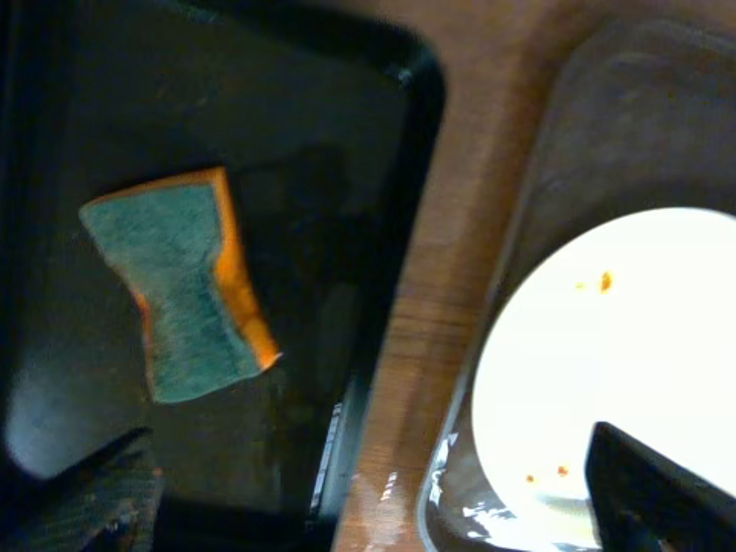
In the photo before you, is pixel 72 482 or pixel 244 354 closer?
pixel 72 482

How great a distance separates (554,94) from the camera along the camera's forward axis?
234 millimetres

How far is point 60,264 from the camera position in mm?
232

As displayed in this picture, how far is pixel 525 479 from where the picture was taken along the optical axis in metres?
0.280

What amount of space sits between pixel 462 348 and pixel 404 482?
83mm

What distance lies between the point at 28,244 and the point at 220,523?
17.1cm

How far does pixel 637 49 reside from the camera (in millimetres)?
234

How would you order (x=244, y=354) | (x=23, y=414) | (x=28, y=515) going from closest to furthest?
(x=28, y=515), (x=244, y=354), (x=23, y=414)

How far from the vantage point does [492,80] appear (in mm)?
234

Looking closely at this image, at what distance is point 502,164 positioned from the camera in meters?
0.243

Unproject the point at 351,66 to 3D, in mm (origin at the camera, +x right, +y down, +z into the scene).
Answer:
(-7, -95, 225)

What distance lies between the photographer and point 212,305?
217mm

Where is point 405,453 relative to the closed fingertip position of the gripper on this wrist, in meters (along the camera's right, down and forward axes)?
(0.020, 0.063, 0.176)

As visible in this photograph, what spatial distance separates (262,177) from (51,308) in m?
0.118

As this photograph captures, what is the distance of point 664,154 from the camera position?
24.8 cm

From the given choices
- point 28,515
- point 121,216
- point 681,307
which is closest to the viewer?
point 28,515

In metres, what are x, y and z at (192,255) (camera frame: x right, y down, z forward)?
(-0.074, -0.009, 0.211)

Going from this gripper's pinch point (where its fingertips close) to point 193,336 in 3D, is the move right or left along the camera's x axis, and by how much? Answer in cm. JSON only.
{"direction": "left", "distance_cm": 7.6}

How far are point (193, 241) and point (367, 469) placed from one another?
0.153m

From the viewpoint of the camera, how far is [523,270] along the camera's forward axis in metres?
0.254

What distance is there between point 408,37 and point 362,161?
0.061 meters

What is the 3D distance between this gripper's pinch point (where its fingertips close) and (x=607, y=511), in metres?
0.043

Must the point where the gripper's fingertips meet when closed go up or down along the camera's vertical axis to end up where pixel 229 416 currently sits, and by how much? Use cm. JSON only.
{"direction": "down", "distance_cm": 3.8}

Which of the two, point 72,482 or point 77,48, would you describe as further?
point 77,48

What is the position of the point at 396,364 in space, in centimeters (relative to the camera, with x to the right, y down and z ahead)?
(1.5, 4.6, 25.9)

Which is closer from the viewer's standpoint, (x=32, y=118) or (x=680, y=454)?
(x=32, y=118)

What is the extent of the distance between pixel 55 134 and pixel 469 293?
0.675 feet
